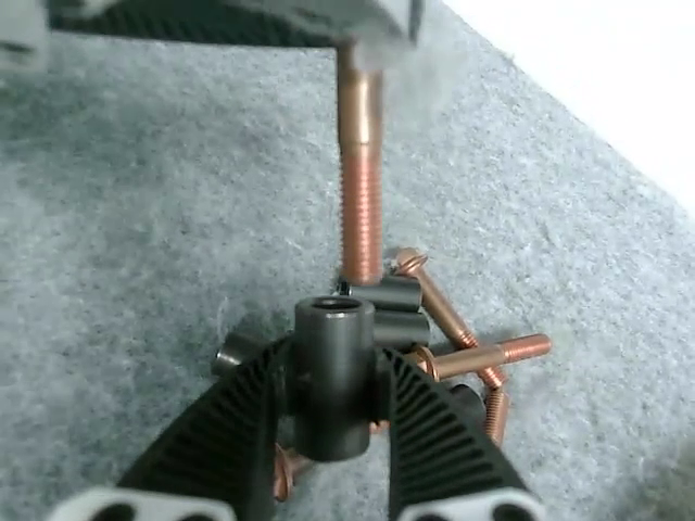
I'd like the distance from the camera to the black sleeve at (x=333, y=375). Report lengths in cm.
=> Around 11.2 cm.
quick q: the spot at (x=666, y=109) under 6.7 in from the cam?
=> no
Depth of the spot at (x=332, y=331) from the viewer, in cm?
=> Looks like 11.2 cm.
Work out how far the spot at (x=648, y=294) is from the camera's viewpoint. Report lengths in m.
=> Close to 0.305 m.
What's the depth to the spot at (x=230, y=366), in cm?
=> That's 16.5 cm.
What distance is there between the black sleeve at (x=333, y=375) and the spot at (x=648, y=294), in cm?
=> They're about 26.7 cm apart.
